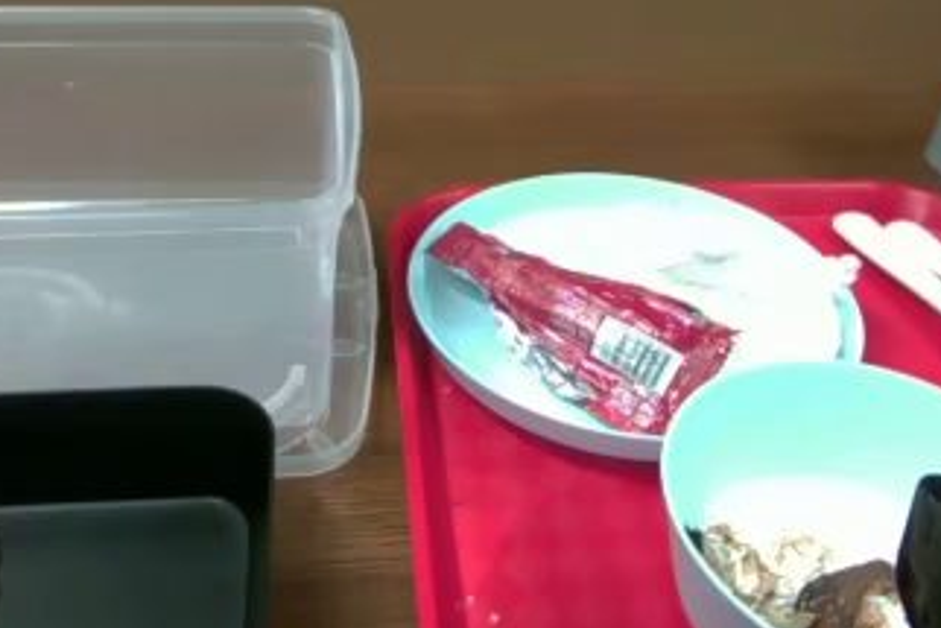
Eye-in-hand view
Which direction, right or left, do you sweep the red wrapper to get it farther from the gripper, as the camera sees it?
Answer:
right
If x were measured leftward from the right edge, which of the red wrapper and the image centre would have the higher x, the centre or the object?
Answer:
the centre
